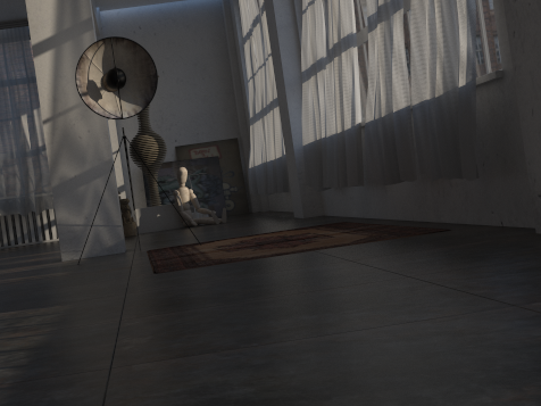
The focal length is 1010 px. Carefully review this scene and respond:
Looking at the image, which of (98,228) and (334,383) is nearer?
(334,383)

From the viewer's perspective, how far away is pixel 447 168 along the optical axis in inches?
233

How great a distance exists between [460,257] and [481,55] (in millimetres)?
2180

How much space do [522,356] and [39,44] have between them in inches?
307

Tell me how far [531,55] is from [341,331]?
254cm

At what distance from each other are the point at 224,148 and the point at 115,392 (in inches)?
634

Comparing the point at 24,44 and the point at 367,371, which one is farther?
the point at 24,44

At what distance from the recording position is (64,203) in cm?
923

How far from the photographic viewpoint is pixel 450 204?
6797 mm

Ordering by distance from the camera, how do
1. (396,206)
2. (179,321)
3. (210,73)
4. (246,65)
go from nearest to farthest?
(179,321) → (396,206) → (246,65) → (210,73)

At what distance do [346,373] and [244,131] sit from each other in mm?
15967

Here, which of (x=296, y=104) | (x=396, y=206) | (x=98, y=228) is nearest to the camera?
(x=396, y=206)

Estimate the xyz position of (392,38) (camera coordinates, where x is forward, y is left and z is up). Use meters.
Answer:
(7.08, -0.85, 1.15)

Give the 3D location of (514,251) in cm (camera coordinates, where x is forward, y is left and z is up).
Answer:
(427, -102, -20)

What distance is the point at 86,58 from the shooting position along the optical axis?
28.6ft

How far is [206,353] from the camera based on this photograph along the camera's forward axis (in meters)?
2.67

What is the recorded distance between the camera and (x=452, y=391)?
184 cm

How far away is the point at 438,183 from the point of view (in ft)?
23.0

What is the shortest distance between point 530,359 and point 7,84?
16645 millimetres

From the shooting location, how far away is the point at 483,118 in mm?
5931

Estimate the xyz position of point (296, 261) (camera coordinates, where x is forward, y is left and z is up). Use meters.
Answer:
(5.41, -0.13, -0.31)

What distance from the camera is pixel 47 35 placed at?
921 cm
